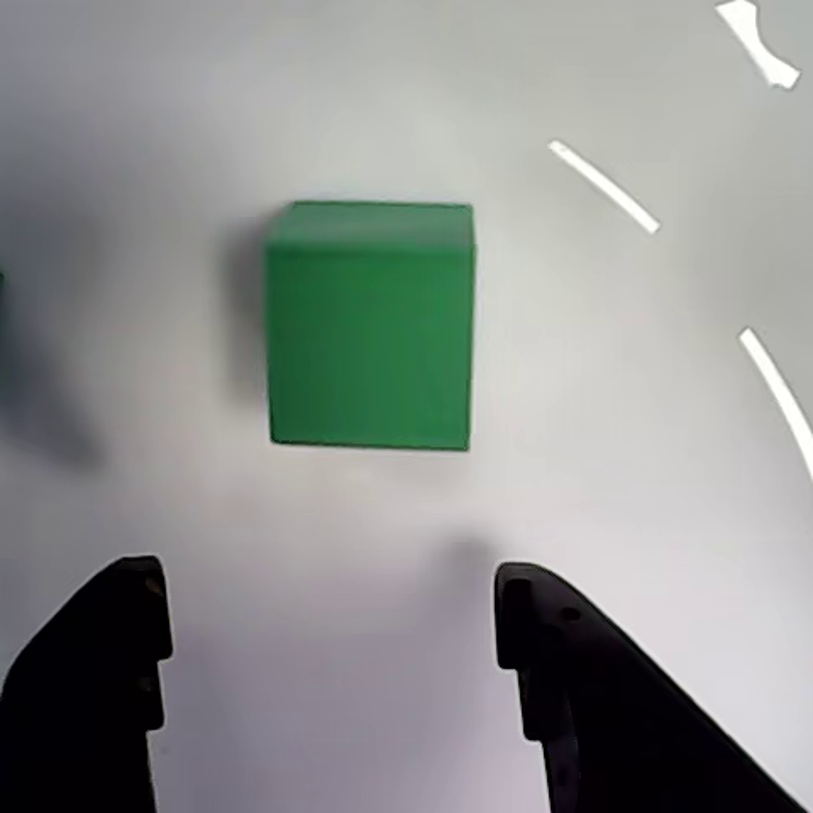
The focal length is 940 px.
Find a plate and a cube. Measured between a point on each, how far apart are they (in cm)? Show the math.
Plate: pixel (612, 476), depth: about 11.2 cm
Cube: pixel (370, 322), depth: about 8.7 cm
Difference in the image plane: about 3.4 cm
Depth difference = 11.2 - 8.7 = 2.5 cm
Distance = sqrt(difference in the image plane^2 + depth difference^2) = sqrt(3.4^2 + 2.5^2) = 4.2 cm
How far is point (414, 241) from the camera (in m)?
0.086
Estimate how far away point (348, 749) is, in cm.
12.9
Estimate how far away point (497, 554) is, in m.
0.116
